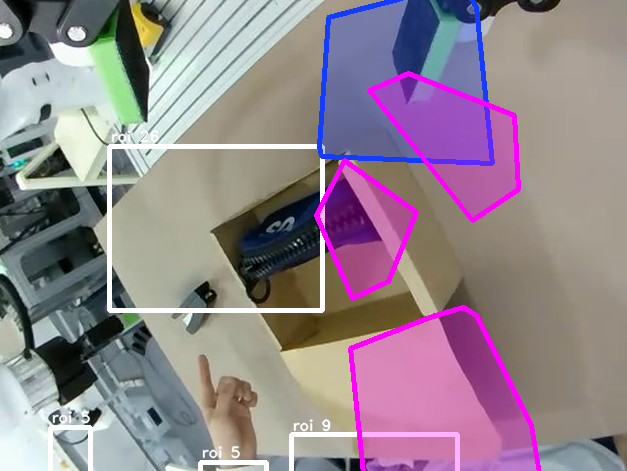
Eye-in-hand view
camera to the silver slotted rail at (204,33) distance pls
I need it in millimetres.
720 millimetres
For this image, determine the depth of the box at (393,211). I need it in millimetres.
430 millimetres
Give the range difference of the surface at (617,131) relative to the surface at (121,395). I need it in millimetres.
-3081 millimetres
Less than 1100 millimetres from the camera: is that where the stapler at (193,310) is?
yes
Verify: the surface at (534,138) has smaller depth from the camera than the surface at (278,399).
yes
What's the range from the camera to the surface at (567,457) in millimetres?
500 millimetres
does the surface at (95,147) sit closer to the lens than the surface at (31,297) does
yes
